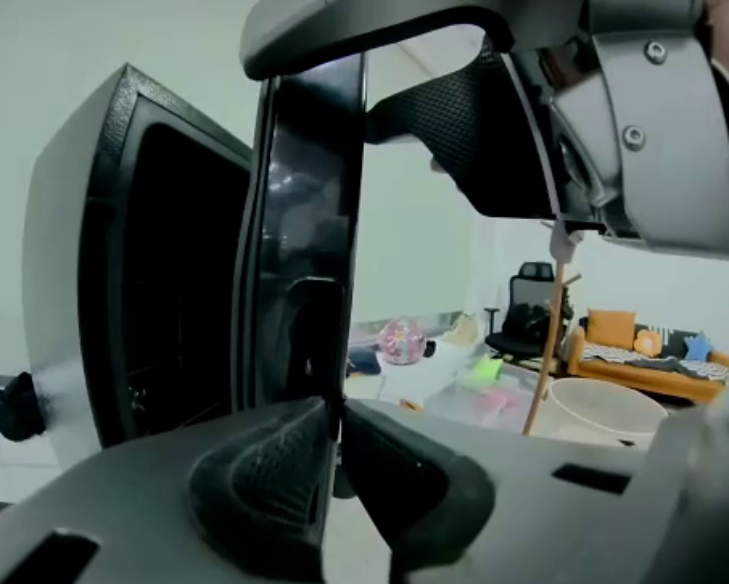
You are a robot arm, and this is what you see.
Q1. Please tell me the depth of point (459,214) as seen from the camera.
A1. 202.9 cm

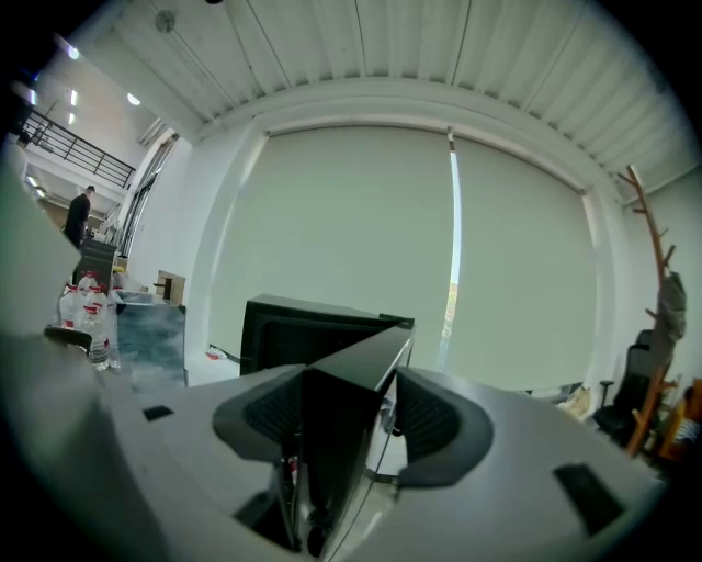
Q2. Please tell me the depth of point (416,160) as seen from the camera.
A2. 100.9 cm

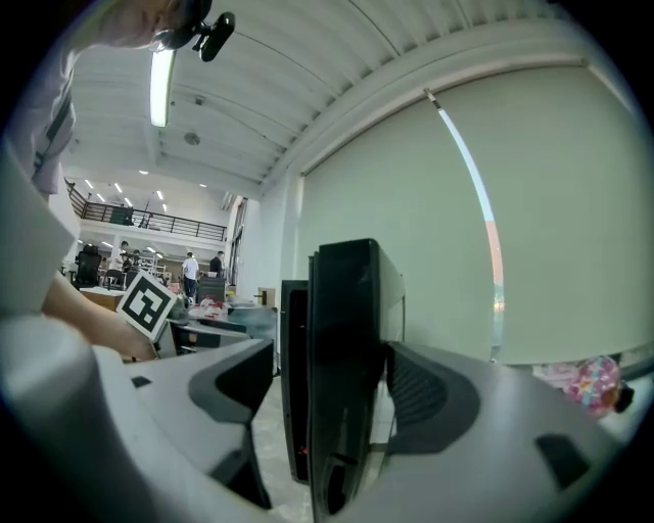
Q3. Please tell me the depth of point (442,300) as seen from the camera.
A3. 72.4 cm

